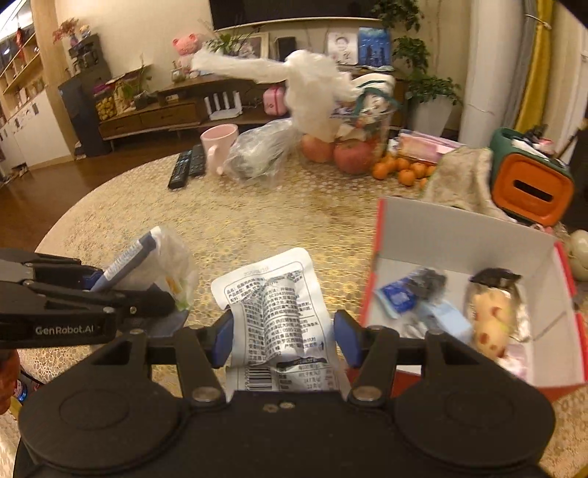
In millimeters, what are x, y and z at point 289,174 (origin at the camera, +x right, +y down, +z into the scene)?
(2, -163, 566)

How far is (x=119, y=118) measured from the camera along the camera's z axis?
1.81 m

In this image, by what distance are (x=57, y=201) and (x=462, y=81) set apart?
10.506 ft

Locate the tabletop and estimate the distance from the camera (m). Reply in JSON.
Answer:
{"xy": [257, 221], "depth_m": 0.473}

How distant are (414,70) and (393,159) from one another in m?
1.26

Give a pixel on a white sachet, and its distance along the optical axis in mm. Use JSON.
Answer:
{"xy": [279, 309], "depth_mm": 137}

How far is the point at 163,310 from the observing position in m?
0.16

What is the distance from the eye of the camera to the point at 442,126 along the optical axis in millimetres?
1373

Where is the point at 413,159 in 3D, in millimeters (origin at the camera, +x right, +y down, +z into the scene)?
(267, -195, 516)

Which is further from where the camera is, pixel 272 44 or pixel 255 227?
pixel 272 44

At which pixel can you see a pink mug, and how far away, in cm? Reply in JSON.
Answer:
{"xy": [219, 144], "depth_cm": 53.1}

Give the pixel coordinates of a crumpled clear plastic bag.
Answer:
[257, 156]

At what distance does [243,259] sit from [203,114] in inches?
68.93

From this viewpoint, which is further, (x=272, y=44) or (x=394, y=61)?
(x=272, y=44)

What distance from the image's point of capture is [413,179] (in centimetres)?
49.4

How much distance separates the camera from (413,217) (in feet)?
1.05

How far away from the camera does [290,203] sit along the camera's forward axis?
0.50 meters

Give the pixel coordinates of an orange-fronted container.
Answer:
[529,188]

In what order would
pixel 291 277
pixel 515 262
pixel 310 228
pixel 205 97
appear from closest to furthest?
pixel 291 277 → pixel 515 262 → pixel 310 228 → pixel 205 97

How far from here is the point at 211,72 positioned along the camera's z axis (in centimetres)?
34.1

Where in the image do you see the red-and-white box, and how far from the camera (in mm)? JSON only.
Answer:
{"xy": [467, 239], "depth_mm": 310}

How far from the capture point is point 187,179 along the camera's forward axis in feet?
1.97

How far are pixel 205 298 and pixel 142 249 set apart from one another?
238mm
